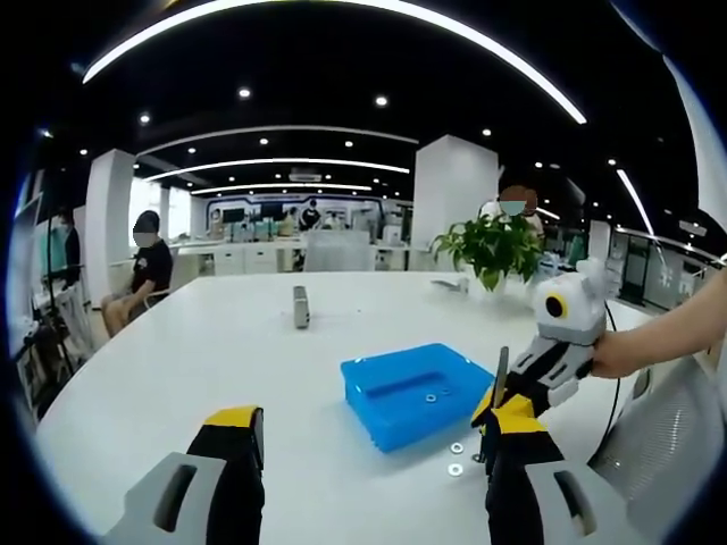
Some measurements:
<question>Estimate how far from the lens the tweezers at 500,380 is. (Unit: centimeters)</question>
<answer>17.4 centimeters.</answer>
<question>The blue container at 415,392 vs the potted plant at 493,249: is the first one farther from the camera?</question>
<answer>Nope.</answer>
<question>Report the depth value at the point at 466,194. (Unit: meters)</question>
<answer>2.929 meters.</answer>
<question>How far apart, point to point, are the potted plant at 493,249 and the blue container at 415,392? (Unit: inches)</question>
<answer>20.8 inches.</answer>
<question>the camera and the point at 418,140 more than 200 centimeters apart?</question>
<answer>Yep.</answer>
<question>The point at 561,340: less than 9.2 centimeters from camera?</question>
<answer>Nope.</answer>
